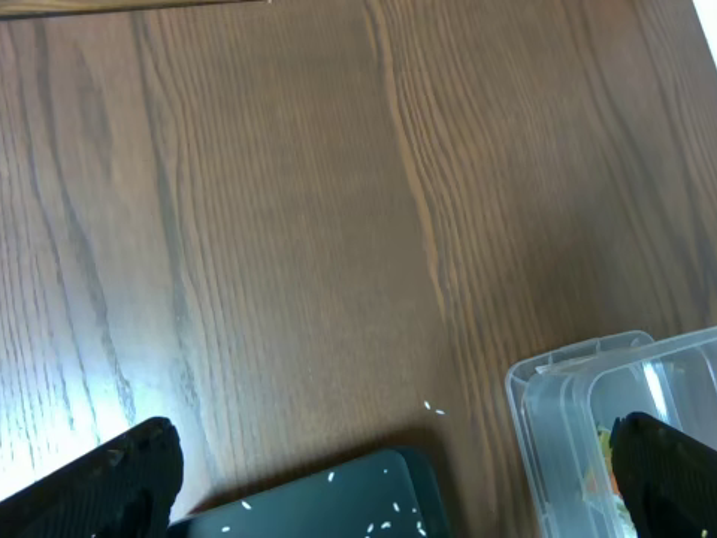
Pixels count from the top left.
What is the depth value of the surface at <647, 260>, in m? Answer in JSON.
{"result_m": 0.420}
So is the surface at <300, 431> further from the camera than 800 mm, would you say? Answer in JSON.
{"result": false}
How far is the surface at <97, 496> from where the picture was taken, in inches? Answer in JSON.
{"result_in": 2.9}
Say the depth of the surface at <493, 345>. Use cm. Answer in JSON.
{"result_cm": 38.8}
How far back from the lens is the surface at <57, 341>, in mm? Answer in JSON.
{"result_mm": 351}
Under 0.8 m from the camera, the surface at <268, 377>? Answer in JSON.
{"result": true}
